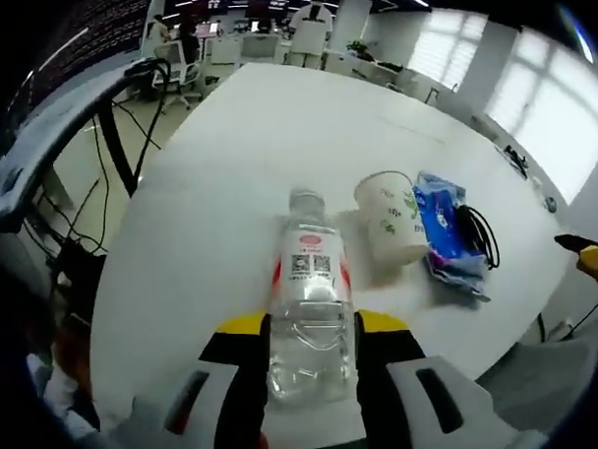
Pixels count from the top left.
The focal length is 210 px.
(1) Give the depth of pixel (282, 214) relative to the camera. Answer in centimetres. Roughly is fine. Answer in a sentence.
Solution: Along the camera's viewing axis, pixel (282, 214) is 23 cm out.
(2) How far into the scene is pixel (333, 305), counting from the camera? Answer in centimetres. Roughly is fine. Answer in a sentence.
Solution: The z-distance from the camera to pixel (333, 305) is 12 cm.
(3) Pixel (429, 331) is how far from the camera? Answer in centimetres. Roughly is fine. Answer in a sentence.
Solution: The camera sees pixel (429, 331) at a depth of 16 cm.
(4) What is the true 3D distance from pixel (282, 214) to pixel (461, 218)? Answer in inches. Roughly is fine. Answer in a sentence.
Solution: From pixel (282, 214) to pixel (461, 218) it is 9 in.
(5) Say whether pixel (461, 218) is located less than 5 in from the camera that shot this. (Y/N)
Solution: N
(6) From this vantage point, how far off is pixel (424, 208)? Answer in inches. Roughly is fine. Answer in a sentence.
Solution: From the viewpoint of this photo, pixel (424, 208) is 10 in away.
